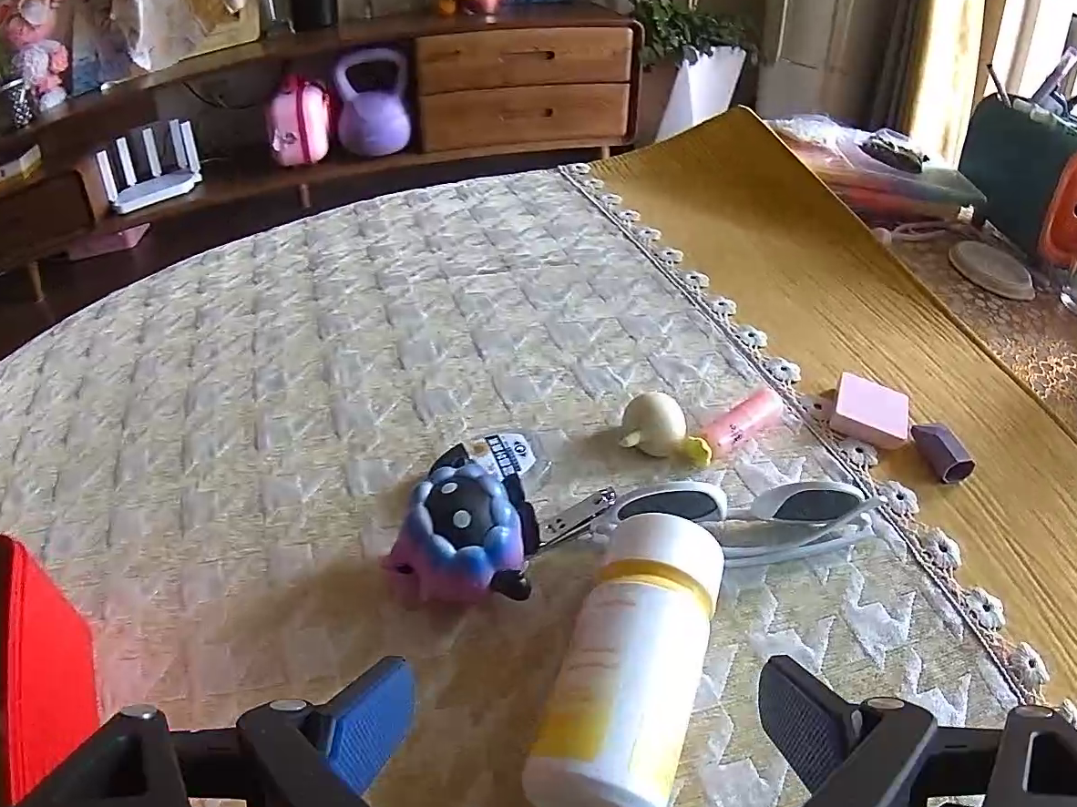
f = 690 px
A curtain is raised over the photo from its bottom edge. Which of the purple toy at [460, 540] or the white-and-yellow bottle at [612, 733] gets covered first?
the white-and-yellow bottle
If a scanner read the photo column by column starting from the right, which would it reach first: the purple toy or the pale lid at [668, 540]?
the pale lid
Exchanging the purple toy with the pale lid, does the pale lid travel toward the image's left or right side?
left
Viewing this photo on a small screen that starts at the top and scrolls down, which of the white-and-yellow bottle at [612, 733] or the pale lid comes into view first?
the pale lid
